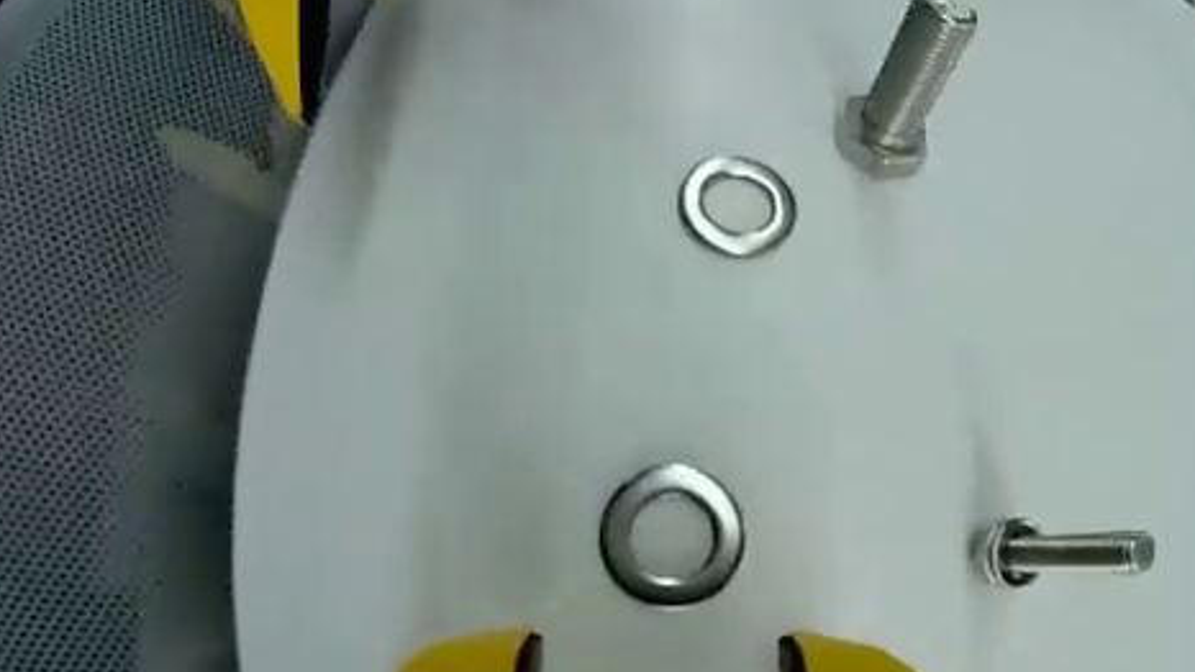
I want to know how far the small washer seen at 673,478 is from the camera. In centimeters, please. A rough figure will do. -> 14 cm
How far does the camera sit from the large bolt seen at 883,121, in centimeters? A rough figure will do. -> 14 cm
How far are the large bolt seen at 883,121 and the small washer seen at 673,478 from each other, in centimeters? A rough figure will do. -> 13 cm
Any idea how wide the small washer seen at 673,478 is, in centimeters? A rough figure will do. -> 4 cm
